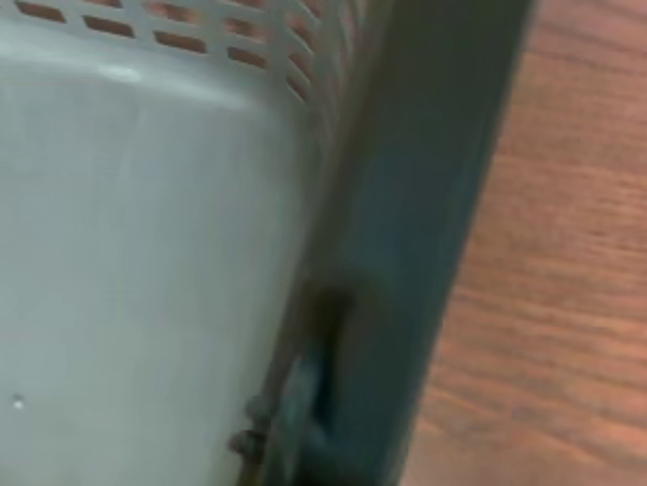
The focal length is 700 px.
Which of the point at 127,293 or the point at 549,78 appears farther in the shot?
the point at 549,78

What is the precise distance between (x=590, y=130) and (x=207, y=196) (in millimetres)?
193

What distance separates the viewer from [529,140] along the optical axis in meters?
0.369

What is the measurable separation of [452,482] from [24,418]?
0.679 ft

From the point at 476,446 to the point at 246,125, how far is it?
0.189m

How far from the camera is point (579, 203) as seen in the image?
362 millimetres

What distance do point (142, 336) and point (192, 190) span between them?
0.239ft

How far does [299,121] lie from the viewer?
1.083ft

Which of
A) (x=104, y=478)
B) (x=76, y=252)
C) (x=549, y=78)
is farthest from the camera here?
(x=549, y=78)

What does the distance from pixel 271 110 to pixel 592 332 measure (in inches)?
7.34

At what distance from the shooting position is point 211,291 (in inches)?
12.59

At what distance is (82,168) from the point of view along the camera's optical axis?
33.1 cm

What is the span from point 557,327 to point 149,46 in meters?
0.236

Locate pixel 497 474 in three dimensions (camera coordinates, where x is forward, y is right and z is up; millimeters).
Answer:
(337, 82, -111)

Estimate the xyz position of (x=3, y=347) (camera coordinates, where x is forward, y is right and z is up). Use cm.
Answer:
(31.6, -15.4, -4.9)

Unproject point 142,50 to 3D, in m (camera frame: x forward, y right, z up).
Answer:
(0.329, -0.086, 0.090)

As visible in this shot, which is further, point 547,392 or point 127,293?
point 547,392

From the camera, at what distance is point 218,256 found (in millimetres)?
323

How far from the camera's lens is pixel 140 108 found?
1.104ft

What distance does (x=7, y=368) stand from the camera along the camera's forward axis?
315 millimetres

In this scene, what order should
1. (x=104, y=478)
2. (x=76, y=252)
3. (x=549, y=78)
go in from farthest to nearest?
(x=549, y=78) → (x=76, y=252) → (x=104, y=478)

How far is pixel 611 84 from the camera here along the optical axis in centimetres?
37.4
